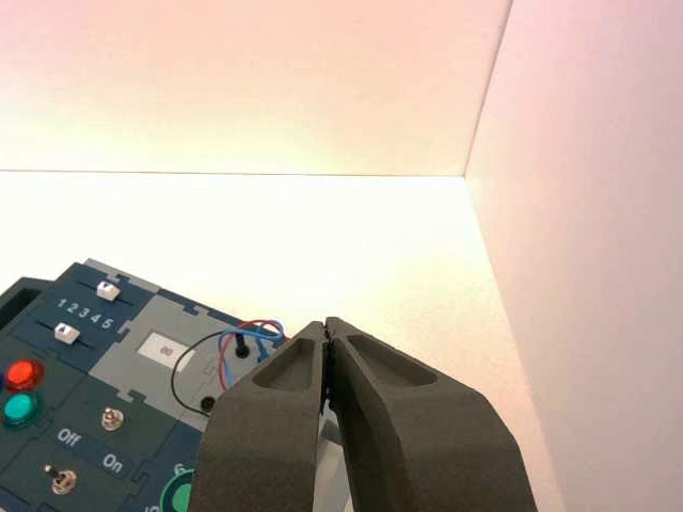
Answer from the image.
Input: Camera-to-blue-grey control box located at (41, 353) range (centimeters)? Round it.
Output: 40 centimeters
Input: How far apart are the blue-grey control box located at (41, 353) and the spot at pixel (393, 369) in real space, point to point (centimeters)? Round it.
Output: 43 centimeters
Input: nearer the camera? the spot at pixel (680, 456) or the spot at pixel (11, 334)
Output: The spot at pixel (680, 456)
